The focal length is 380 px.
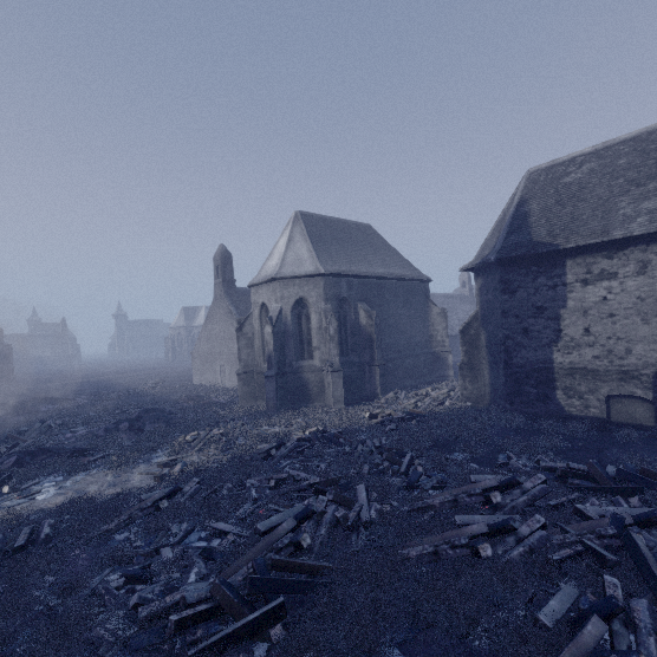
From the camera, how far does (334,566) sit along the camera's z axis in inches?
263

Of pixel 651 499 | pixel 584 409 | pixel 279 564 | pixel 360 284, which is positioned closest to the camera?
pixel 279 564

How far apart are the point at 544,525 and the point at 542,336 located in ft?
32.7

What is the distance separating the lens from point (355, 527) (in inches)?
313

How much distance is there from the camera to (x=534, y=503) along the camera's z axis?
27.9 ft

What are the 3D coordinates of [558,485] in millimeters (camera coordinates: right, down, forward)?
(5470, 3721, 8871)

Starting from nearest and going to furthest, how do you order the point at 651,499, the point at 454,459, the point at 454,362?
the point at 651,499, the point at 454,459, the point at 454,362

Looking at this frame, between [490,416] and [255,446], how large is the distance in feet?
32.9

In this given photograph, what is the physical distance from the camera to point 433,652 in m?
5.17

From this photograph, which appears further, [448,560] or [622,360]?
[622,360]

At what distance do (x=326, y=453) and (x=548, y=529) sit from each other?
7.43 m

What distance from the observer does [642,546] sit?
6.00m

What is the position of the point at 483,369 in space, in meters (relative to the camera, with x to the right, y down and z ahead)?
(8.02, 2.10, 19.25)

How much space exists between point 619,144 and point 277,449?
18.6 m

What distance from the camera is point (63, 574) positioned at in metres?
7.45

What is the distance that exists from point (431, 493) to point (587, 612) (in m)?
4.38

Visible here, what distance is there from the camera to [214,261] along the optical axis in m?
35.6

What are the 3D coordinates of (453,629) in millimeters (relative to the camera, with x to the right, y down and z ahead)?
(1737, 4175, 5263)

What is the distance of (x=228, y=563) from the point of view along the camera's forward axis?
7.14 m

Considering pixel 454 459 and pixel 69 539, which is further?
pixel 454 459

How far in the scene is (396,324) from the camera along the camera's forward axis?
25.0m

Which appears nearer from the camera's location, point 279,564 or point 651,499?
point 279,564

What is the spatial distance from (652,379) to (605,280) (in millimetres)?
3742
